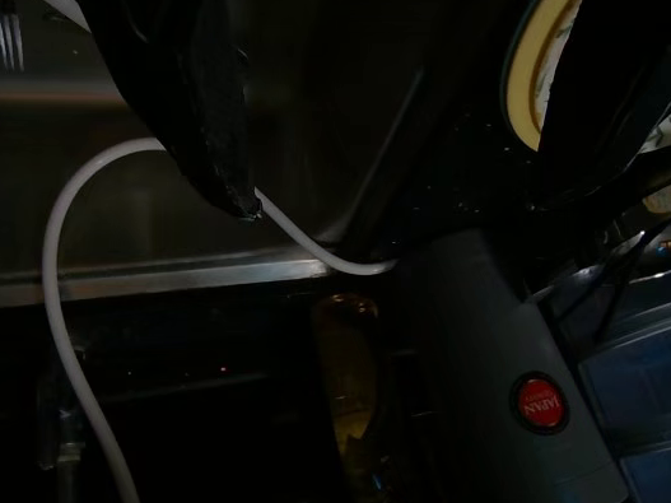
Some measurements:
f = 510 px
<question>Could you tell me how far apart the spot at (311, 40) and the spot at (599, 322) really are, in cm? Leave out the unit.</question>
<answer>40.6</answer>
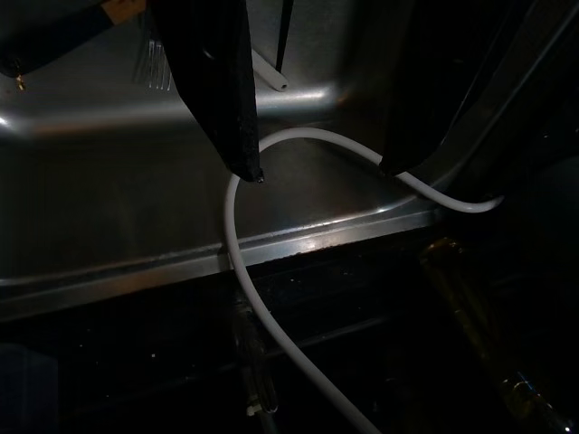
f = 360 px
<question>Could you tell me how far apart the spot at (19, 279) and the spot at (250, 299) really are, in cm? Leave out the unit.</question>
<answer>19.5</answer>
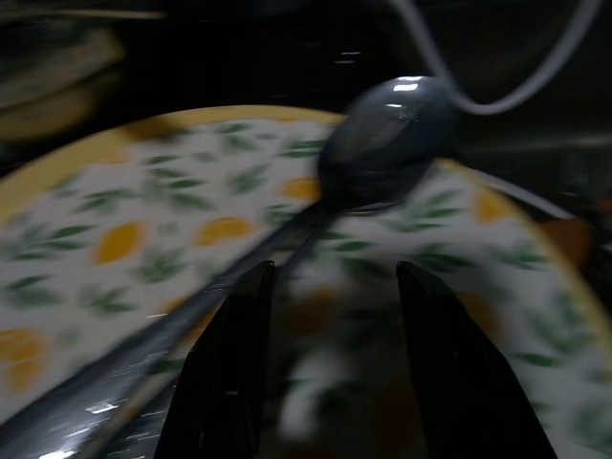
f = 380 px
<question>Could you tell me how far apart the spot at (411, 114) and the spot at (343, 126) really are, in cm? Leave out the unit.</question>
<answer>2.5</answer>
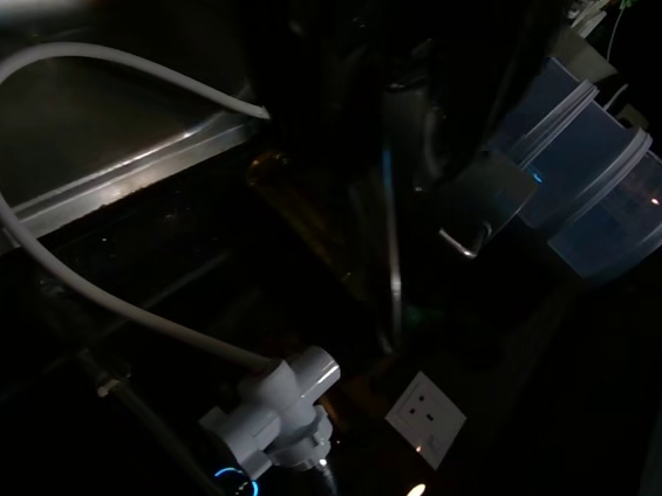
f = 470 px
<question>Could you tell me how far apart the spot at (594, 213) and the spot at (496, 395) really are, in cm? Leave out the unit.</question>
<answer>29.7</answer>
